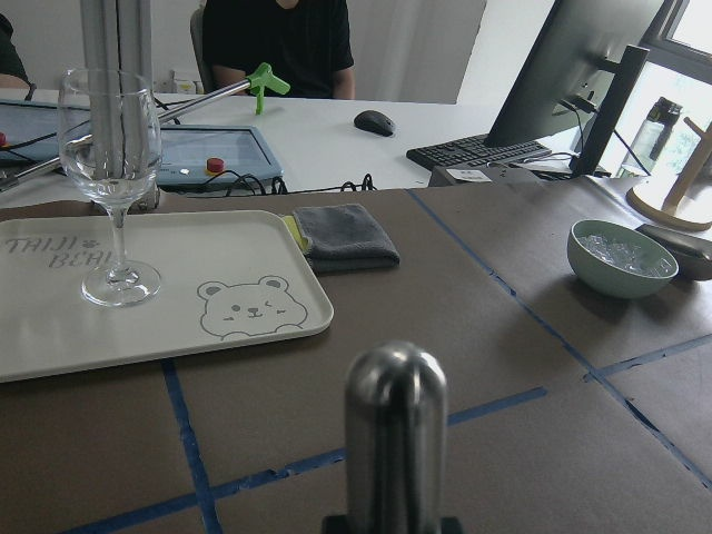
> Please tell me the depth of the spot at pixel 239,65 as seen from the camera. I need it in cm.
159.5 centimeters
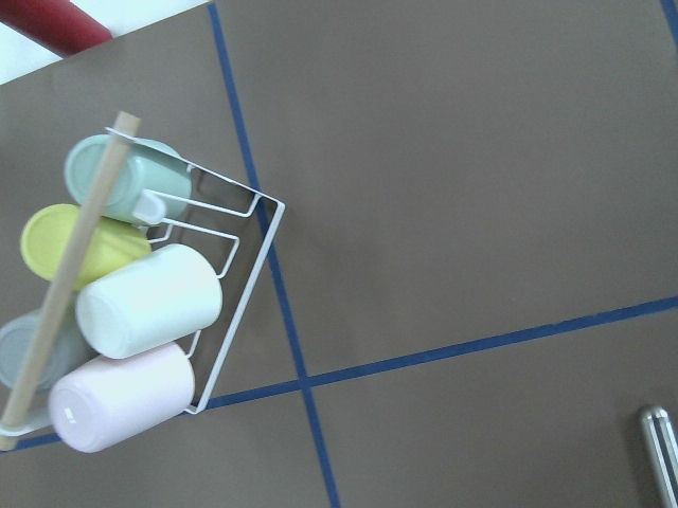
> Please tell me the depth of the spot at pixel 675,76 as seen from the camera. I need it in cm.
41.7 centimeters
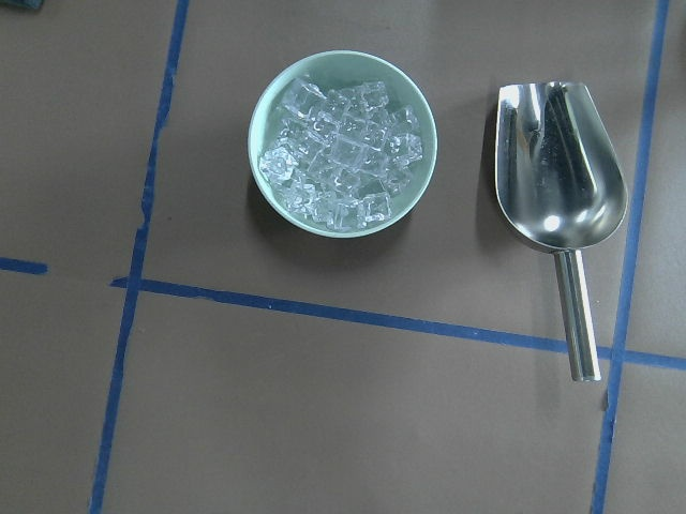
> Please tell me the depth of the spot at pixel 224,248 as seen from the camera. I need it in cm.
40.7 centimeters
